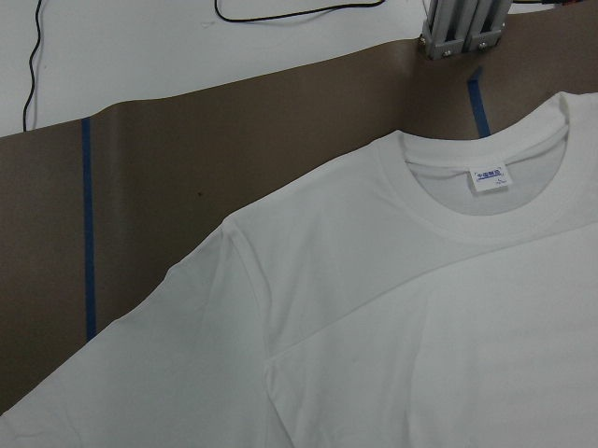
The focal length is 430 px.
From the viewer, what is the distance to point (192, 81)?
0.584m

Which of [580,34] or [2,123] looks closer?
[580,34]

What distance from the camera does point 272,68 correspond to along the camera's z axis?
56.9 cm

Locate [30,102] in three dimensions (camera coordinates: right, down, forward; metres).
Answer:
(-0.390, -0.174, 0.622)

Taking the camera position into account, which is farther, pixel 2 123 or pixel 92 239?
pixel 2 123

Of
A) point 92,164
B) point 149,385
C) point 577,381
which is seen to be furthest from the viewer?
point 92,164

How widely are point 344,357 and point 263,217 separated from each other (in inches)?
5.82

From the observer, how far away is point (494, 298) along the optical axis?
362 millimetres

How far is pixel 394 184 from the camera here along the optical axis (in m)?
0.400

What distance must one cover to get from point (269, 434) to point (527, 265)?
260 millimetres

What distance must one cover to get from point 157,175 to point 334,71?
21.0 cm

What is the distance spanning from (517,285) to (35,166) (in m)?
0.499

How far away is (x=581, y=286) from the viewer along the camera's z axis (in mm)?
354

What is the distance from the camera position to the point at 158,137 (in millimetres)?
456

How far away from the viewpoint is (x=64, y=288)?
432 mm

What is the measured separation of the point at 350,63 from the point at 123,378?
14.80 inches

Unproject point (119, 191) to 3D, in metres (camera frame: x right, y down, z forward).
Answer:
(-0.187, -0.032, 0.448)

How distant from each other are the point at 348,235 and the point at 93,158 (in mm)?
285

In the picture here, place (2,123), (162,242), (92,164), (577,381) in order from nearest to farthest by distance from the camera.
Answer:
1. (577,381)
2. (162,242)
3. (92,164)
4. (2,123)

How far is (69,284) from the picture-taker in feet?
1.416

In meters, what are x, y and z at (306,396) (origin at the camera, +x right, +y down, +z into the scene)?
(0.005, 0.148, 0.367)

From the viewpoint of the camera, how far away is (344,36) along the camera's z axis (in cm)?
56.6

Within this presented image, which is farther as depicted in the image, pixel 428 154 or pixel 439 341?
pixel 428 154
